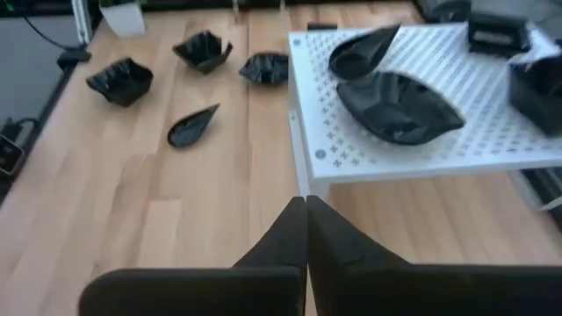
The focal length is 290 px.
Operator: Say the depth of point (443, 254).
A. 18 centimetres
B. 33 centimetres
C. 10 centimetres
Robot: B. 33 centimetres
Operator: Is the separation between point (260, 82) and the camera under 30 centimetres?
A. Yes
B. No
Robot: B. No
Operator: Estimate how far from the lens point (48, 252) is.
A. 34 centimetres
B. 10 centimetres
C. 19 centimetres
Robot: A. 34 centimetres
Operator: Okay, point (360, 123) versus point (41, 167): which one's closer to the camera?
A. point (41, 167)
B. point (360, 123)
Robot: B. point (360, 123)
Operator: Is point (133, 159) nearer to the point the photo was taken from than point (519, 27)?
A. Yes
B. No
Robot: B. No
